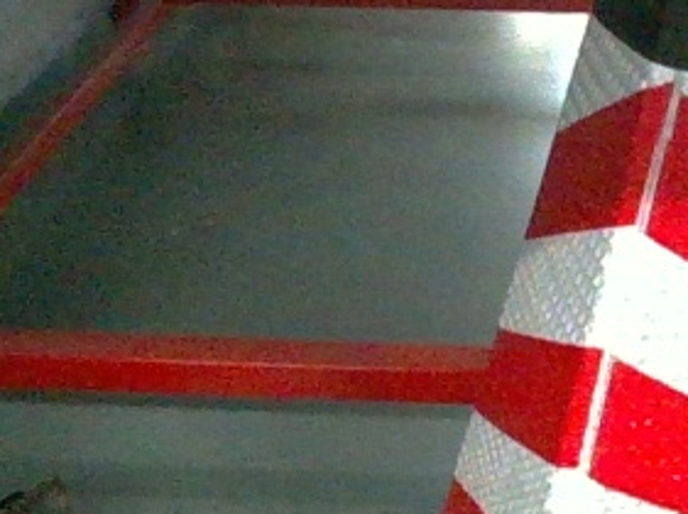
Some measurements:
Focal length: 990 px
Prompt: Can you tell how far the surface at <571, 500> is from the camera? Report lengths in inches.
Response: 19.3

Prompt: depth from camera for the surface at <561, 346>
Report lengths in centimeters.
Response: 49.0

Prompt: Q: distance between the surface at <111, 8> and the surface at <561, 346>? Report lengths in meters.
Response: 1.638

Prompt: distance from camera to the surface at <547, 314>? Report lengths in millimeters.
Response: 510

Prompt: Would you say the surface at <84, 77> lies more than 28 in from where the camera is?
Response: yes

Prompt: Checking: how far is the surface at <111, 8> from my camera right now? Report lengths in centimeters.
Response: 194.3

